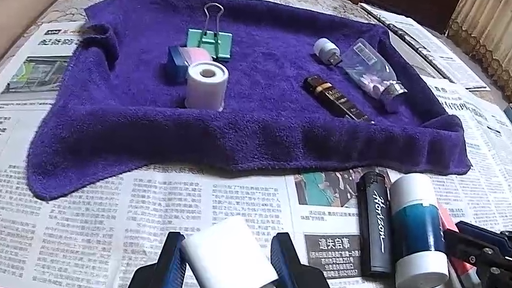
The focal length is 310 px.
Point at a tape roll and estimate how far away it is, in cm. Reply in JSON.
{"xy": [206, 82], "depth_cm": 20.4}
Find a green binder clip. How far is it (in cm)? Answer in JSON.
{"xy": [214, 41], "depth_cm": 26.9}
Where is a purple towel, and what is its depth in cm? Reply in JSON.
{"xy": [115, 117], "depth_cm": 16.7}
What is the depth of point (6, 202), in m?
0.154
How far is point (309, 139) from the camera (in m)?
0.195
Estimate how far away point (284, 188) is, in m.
0.199
